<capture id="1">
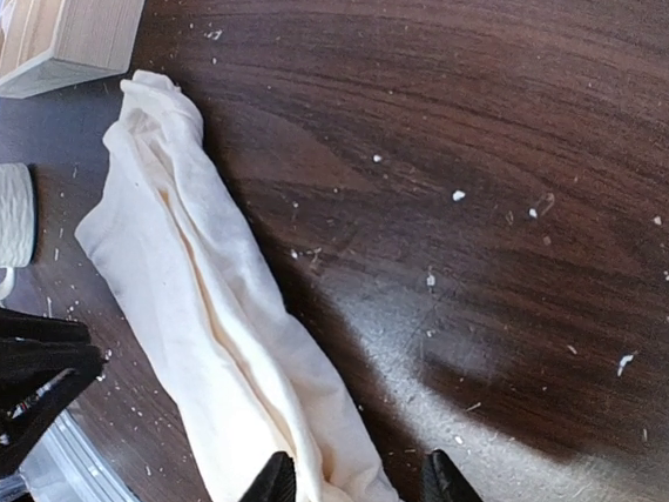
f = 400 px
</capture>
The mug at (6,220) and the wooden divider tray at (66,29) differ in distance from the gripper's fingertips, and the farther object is the mug.
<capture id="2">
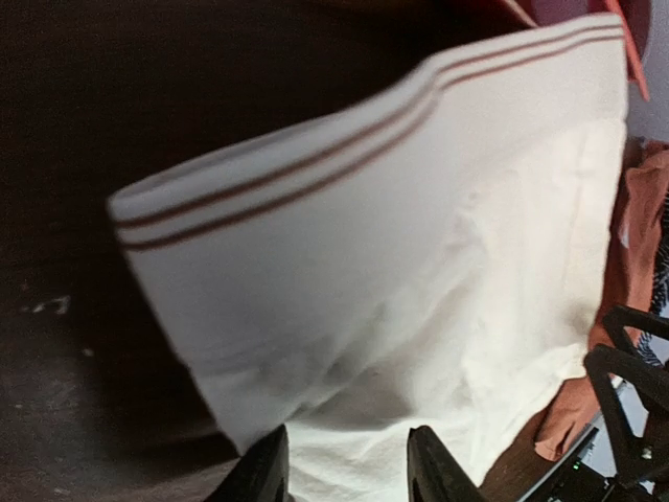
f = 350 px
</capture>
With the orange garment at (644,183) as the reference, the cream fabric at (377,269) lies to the left in the picture.
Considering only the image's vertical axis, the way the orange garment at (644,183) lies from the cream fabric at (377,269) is up.
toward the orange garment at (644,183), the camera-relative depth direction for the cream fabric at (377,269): farther
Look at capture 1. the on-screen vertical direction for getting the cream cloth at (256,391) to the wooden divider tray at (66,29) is up
